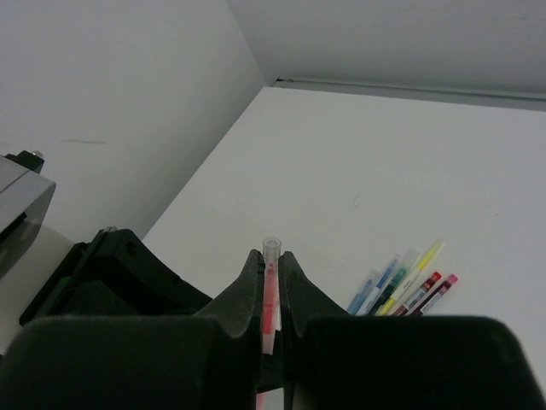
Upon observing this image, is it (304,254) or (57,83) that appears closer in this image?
(304,254)

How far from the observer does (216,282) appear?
1.694 feet

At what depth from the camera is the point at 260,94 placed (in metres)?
0.77

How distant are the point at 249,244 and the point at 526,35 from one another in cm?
51.0

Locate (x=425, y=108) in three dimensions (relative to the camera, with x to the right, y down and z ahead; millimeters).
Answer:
(246, -163, 554)

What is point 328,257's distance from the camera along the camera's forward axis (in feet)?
1.53

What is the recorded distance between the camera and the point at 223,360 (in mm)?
44

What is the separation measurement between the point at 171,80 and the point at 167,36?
0.08 m

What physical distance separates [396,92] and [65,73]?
588mm

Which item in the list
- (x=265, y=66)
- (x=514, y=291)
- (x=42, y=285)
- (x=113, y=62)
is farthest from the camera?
(x=265, y=66)

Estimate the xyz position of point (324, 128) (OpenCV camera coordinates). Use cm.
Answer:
(8.8, -14.6, 62.1)

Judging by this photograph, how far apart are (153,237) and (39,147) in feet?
0.79

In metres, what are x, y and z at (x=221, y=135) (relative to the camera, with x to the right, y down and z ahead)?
(-0.140, -0.180, 0.843)

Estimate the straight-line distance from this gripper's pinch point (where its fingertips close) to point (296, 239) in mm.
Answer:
357

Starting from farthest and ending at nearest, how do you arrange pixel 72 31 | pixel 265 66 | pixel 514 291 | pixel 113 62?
pixel 265 66
pixel 113 62
pixel 72 31
pixel 514 291

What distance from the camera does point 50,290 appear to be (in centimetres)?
14.7

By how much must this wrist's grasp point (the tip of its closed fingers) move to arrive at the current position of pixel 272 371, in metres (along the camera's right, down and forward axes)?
(-0.001, 0.072, 0.046)

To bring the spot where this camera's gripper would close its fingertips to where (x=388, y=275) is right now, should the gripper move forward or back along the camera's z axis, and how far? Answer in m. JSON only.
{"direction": "forward", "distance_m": 0.268}

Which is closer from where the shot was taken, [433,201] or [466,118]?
[433,201]

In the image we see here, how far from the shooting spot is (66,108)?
569mm

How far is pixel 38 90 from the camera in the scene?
0.53 meters

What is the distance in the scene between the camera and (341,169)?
0.55 meters

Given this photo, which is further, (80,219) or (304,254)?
(80,219)

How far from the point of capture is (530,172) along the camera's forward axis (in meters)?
0.42

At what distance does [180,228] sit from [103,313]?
1.598 feet

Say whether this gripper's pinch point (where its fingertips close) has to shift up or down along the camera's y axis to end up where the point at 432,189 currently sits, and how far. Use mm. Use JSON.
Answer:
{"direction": "up", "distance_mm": 49}

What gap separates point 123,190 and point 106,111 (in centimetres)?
15.9
